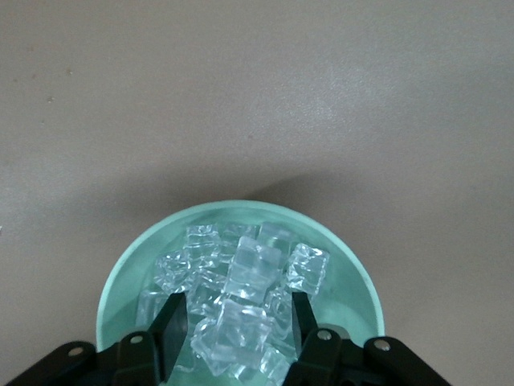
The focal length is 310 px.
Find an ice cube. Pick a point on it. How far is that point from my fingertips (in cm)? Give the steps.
Where the fingertips would meet: at (238, 307), depth ≈ 16.4 cm
Ice cube: at (172, 265), depth ≈ 17.1 cm
Ahead = object depth − fingertip depth = 17.1 − 16.4 = 0.7 cm
Right of the fingertips ≈ -3.7 cm
Down from the fingertips ≈ -2.0 cm
Straight-line distance = √(ahead² + right² + down²) = √(0.7² + (-3.7)² + (-2.0)²) = 4.3 cm
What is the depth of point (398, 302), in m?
0.196
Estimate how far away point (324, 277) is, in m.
0.169
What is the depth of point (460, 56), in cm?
17.6
